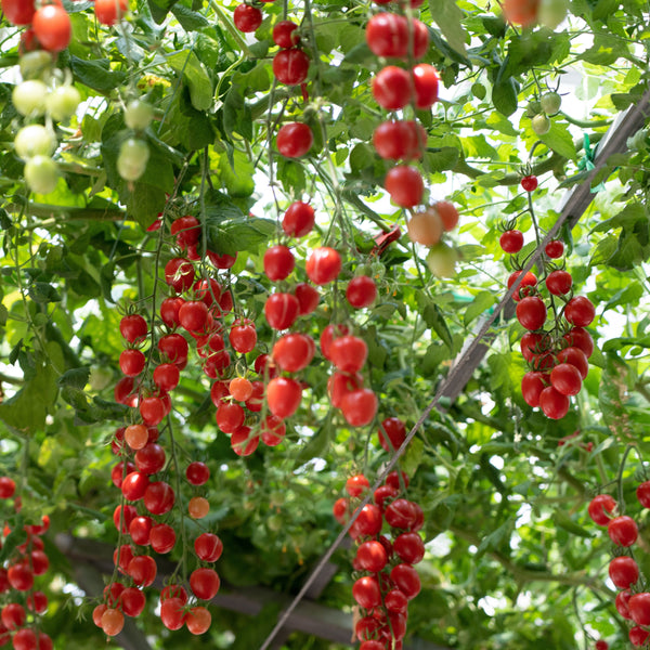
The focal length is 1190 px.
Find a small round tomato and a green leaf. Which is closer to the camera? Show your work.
Small round tomato: at (392, 88), depth ≈ 69.2 cm
Green leaf: at (239, 234), depth ≈ 110.9 cm
Depths: 69.2 < 110.9
Closer: small round tomato
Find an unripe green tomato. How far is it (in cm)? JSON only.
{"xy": [132, 159], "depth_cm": 72.5}
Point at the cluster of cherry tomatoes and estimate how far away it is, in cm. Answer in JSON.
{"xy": [561, 333], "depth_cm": 114.7}
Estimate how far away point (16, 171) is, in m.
1.252
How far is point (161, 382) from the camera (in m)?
1.070
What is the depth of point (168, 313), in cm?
106.8
